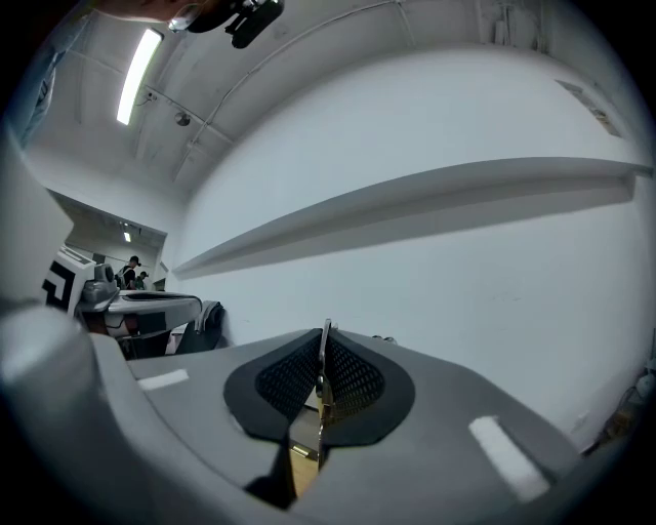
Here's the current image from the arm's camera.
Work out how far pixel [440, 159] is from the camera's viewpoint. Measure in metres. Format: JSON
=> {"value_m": 0.369}
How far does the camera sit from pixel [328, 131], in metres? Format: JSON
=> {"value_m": 0.644}
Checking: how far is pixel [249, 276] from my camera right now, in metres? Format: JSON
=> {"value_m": 0.921}
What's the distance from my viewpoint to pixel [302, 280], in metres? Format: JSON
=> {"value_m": 0.714}
